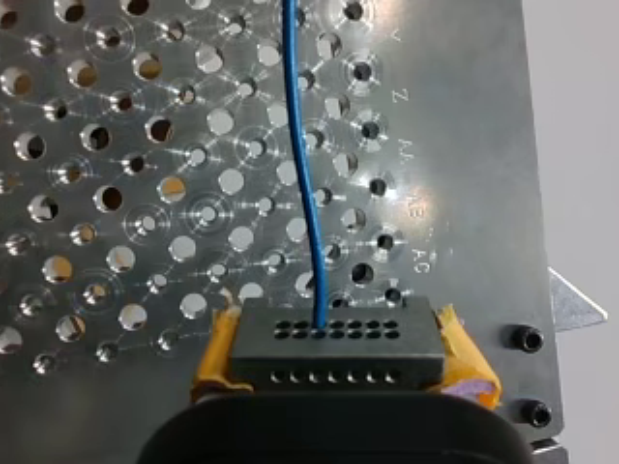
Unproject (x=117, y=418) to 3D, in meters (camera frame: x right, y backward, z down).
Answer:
(-0.065, -0.199, 0.064)

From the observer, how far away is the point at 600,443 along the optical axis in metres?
0.256

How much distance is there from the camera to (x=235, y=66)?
0.641 ft

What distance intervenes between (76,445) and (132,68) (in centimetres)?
12.7

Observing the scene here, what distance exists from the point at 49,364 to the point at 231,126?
99 mm

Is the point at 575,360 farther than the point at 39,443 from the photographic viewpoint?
Yes

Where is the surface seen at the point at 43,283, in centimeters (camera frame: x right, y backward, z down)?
(-8.6, -19.2, 1.7)

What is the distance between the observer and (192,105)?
0.194m

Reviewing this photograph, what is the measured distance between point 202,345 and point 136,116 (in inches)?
3.12

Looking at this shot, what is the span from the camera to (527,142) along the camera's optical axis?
0.214 m

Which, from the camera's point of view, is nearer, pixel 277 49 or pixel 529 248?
pixel 277 49

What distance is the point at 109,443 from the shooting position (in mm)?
200

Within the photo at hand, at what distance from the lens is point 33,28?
0.186m

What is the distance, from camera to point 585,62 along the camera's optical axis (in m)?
0.232

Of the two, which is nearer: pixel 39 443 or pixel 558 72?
pixel 39 443

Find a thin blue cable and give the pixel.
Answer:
(304, 174)

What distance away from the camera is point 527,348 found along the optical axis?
0.215 m

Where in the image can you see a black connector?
(337, 329)

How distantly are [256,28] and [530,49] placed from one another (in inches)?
4.27
